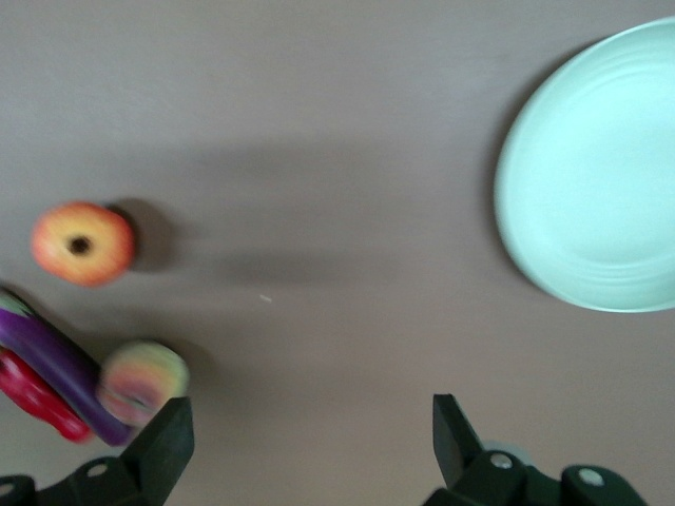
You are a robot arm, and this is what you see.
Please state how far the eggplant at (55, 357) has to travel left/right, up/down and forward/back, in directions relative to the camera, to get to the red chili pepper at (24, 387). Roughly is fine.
3 centimeters left; 3 centimeters down; 0 centimeters back

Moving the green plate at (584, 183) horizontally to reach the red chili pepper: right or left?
left

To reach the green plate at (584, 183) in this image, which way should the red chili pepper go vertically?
up

